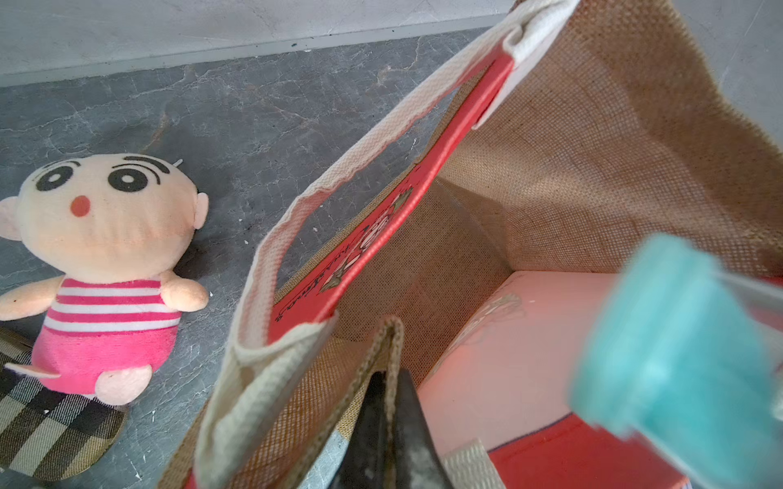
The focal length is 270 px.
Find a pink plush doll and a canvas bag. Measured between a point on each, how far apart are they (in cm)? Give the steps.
Pink plush doll: pixel (107, 214), depth ≈ 19.8 cm
Canvas bag: pixel (607, 151), depth ≈ 13.1 cm
Offset in the image plane ≈ 31.1 cm
Depth offset = 19.8 − 13.1 = 6.7 cm
Straight-line distance = √(offset in the image plane² + depth offset²) = √(31.1² + 6.7²) = 31.8 cm
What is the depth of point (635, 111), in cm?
10.9
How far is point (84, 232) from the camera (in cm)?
19.2
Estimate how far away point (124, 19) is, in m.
0.283
